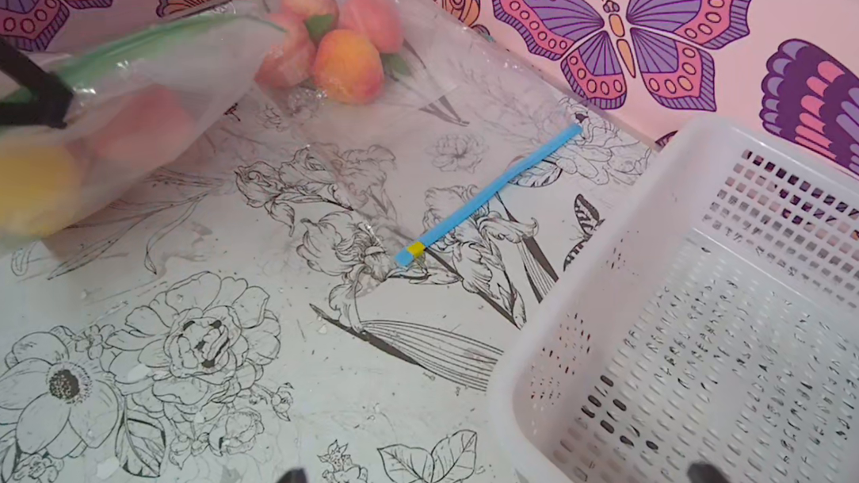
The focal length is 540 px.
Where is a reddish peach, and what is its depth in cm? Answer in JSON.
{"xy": [287, 70], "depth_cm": 53.2}
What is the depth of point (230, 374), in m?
0.371
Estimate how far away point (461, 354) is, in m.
0.408
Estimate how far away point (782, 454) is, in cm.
39.1
